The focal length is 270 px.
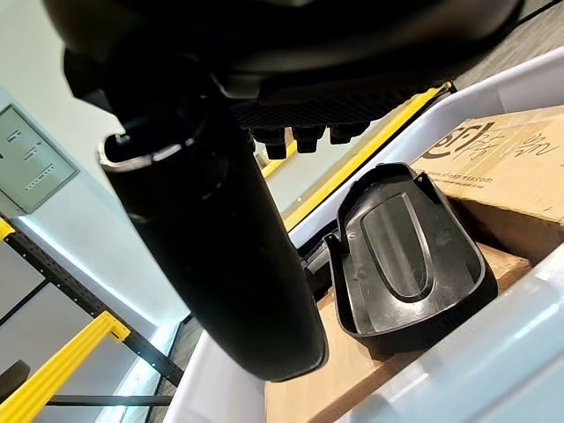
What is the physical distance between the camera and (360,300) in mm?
282

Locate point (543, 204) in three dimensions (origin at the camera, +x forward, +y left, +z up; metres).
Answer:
(0.190, -0.187, 0.011)

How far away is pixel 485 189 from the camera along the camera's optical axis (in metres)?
0.248

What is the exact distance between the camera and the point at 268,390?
314mm

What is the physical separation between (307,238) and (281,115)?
1.404 feet

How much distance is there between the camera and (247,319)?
6.2cm

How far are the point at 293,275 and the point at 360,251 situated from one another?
29.5cm

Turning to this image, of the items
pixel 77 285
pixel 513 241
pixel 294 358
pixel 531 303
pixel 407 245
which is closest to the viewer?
pixel 294 358

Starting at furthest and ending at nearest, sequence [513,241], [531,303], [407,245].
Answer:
[407,245] > [513,241] > [531,303]

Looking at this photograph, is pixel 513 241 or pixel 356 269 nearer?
pixel 513 241

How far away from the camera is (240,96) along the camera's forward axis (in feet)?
0.170

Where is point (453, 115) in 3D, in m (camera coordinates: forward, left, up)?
(0.404, -0.259, 0.156)

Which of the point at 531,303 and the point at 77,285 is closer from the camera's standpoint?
the point at 531,303

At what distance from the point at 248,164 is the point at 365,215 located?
1.193ft

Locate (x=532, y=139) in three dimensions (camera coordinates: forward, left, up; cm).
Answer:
(25.2, -23.8, 7.6)

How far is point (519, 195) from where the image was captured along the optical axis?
21.2 cm

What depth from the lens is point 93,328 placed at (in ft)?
2.237

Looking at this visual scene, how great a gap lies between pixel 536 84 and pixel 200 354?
51.2 centimetres

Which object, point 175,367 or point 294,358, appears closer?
point 294,358

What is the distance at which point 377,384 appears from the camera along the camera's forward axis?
21.3cm

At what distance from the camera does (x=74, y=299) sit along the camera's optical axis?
72.0cm

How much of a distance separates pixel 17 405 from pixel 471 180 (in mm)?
737

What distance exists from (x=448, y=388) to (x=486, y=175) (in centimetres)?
23.6
